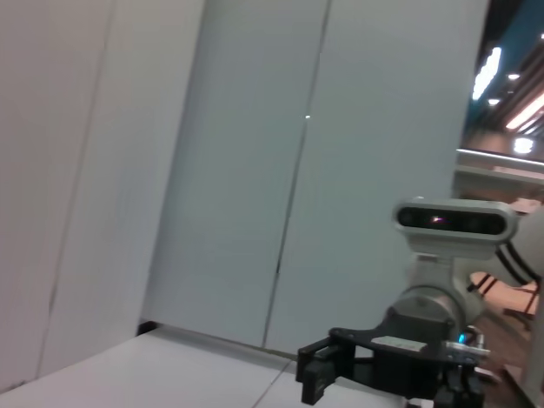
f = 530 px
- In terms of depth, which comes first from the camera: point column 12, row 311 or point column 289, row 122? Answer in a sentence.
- I'd say point column 12, row 311.
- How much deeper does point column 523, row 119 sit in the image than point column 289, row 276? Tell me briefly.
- By about 546 centimeters.
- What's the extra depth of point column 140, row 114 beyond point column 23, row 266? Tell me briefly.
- 24 centimeters, approximately.
